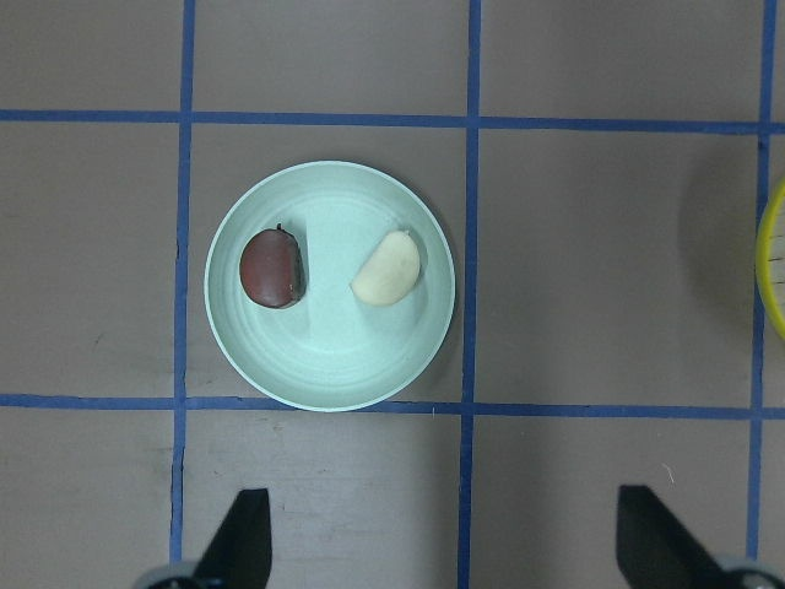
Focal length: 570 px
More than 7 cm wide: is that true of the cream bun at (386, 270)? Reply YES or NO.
NO
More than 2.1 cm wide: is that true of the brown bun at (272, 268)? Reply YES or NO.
YES
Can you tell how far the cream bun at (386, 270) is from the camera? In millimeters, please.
Its depth is about 441 mm.
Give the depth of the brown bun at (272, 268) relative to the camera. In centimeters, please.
Looks like 44 cm.
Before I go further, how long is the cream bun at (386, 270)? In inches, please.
About 2 in.
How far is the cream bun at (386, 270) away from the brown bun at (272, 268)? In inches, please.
The distance is about 3 in.
